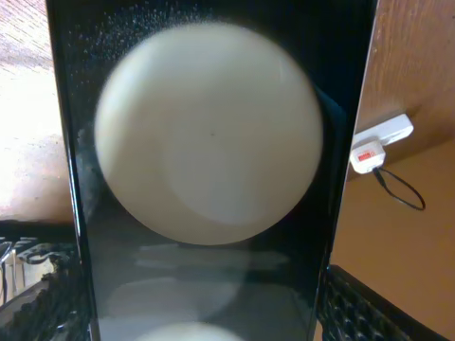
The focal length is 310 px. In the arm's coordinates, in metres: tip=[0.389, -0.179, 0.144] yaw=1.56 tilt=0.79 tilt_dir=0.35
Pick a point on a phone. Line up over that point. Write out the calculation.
Phone: pixel (209, 170)
Spot straight below the gripper: (206, 279)
Error right in the image ≈ 0.009 m
Error up in the image ≈ 0.028 m
Image right, in the arm's axes = (cos(yaw), sin(yaw)) = (cos(1.56), sin(1.56)) = (0.011, 1.000)
Image up, in the arm's axes = (-sin(yaw), cos(yaw)) = (-1.000, 0.011)
Move = error right × image right + error up × image up = 0.009 × (0.011, 1.000) + 0.028 × (-1.000, 0.011) = (-0.028, 0.009) m
Target = tip + move = (0.389, -0.179) + (-0.028, 0.009) = (0.361, -0.170) m
Length of the move = √((-0.028)² + 0.009²) = 0.029 m
Lined up before moving (within 0.02 m)? 0.029 ≥ 0.02, so no
